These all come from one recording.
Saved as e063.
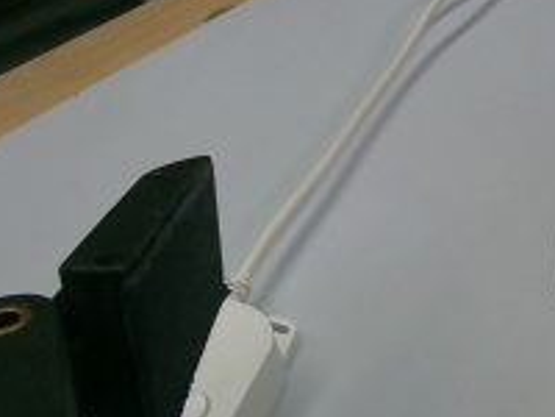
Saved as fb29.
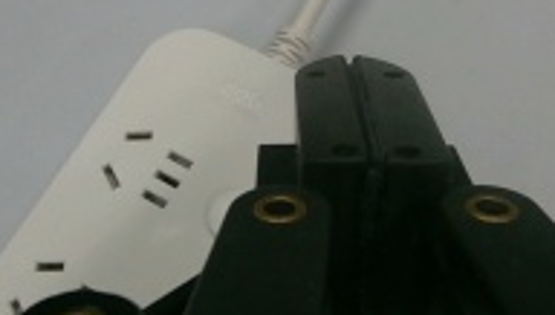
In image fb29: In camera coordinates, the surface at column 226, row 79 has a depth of 18.0cm.
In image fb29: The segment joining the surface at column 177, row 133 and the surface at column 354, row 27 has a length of 8.3cm.
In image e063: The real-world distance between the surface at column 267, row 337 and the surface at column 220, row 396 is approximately 2.8cm.
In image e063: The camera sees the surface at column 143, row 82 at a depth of 41.7cm.
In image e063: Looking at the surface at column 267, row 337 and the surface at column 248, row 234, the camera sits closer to the surface at column 267, row 337.
